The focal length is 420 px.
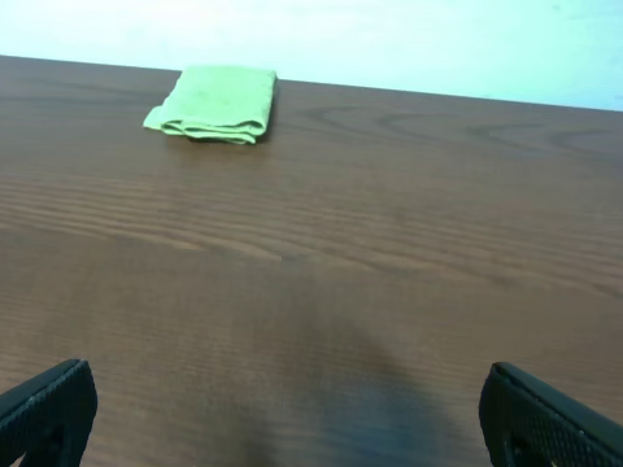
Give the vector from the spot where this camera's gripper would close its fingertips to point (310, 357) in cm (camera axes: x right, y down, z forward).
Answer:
(0.6, 4.4, 17.1)

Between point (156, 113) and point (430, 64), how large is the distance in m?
0.373

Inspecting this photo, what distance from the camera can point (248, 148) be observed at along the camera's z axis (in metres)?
0.446

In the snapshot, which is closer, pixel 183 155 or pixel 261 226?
pixel 261 226

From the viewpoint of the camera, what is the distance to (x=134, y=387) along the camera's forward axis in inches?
9.43

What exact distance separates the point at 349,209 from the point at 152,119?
24.3 centimetres

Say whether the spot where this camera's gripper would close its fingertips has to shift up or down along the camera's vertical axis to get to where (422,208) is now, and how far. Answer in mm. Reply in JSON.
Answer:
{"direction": "up", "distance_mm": 57}

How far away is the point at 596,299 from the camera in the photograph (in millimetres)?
325

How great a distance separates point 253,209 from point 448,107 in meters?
0.330

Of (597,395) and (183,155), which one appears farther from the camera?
(183,155)

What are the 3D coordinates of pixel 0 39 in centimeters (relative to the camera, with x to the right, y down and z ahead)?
(-46.6, -29.1, 59.8)

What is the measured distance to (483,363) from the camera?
0.274m

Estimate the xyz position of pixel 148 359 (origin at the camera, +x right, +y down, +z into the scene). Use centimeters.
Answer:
(-10.1, 7.8, 25.3)

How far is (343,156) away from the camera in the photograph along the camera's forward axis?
1.473ft

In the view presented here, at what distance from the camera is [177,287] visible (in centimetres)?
29.8

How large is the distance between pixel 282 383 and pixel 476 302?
155 mm

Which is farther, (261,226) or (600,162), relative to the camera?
(600,162)

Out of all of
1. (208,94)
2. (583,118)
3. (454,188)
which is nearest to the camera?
(454,188)

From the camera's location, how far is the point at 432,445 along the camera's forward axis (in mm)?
232

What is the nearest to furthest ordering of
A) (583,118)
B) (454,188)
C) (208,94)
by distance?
(454,188), (208,94), (583,118)

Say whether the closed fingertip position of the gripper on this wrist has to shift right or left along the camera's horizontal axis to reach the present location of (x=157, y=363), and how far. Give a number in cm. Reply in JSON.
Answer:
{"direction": "left", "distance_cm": 8.7}

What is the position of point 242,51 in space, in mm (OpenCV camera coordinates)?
(-99, -259, 592)

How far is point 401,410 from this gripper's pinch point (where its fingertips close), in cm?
17.5

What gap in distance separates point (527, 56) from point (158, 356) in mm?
586

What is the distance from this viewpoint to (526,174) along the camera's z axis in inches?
17.70

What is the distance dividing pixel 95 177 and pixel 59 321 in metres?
0.168

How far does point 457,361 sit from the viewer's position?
0.274 meters
